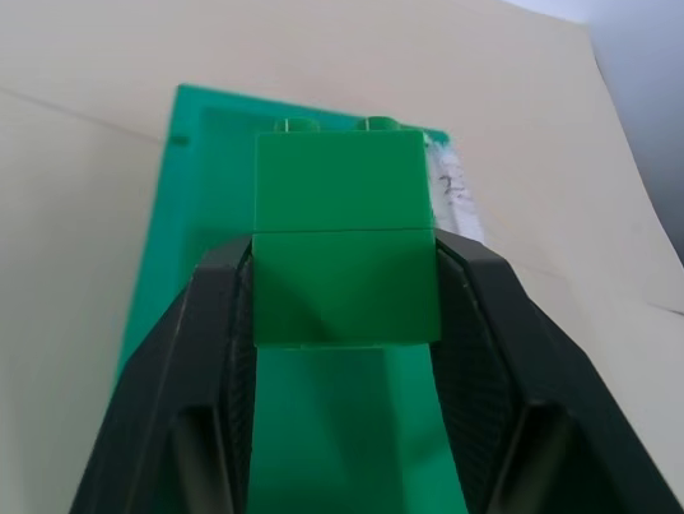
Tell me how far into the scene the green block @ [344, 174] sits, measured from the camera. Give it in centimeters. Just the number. 8.8
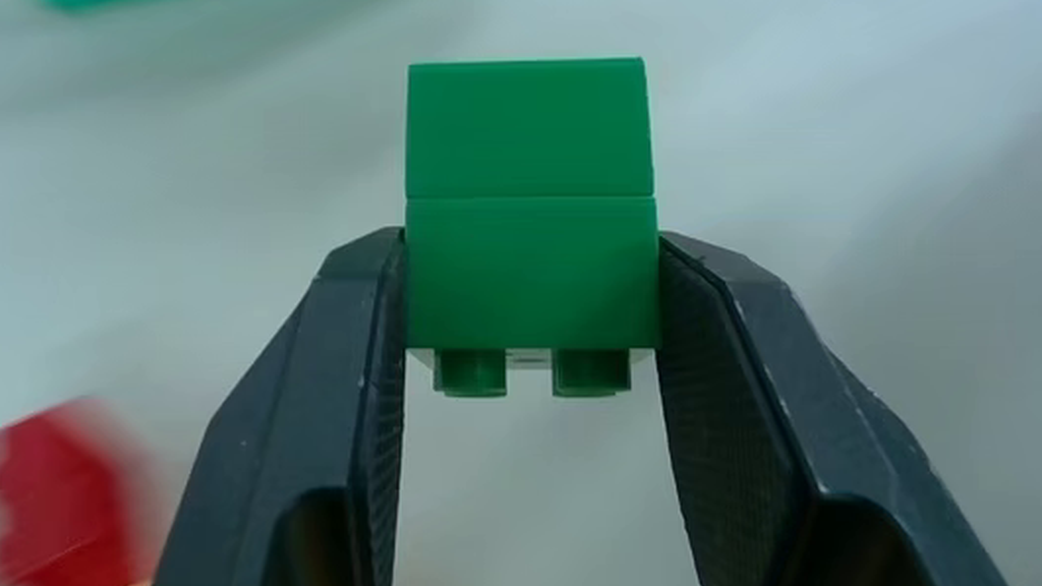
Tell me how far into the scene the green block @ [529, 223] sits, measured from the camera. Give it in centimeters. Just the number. 9.3
